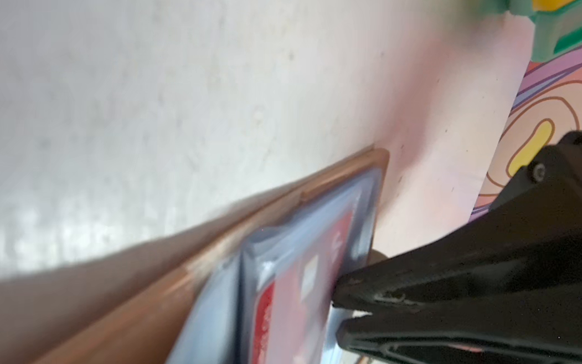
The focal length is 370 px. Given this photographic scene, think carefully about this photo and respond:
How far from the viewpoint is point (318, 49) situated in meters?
0.081

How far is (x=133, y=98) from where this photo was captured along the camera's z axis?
48 mm

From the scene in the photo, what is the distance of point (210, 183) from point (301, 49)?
0.031m

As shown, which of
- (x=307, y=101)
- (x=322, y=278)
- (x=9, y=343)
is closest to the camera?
(x=9, y=343)

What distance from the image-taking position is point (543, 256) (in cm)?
12.8

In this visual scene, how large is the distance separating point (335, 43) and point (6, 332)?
0.257ft

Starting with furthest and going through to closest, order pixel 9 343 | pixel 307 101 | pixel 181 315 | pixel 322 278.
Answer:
pixel 322 278 > pixel 307 101 > pixel 181 315 > pixel 9 343

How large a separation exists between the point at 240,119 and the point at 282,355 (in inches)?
2.47

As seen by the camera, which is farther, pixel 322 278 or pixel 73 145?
pixel 322 278

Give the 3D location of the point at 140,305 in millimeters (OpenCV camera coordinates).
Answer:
(-25, 19, 58)

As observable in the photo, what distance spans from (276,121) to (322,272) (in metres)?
0.051

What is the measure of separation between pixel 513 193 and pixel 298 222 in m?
0.114

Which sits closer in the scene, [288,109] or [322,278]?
[288,109]

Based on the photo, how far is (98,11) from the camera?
4.1cm

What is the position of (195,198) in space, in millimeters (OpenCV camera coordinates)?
(-17, 3, 64)

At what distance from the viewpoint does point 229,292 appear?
72mm

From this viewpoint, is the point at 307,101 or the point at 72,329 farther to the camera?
the point at 307,101

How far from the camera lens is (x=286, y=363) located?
0.334ft

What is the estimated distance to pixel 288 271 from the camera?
86 mm

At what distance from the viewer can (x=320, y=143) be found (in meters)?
0.098

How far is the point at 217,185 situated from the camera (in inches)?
2.69

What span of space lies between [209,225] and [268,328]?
3.0 centimetres

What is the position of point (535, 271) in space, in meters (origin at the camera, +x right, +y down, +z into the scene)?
(0.081, 0.029, 0.134)
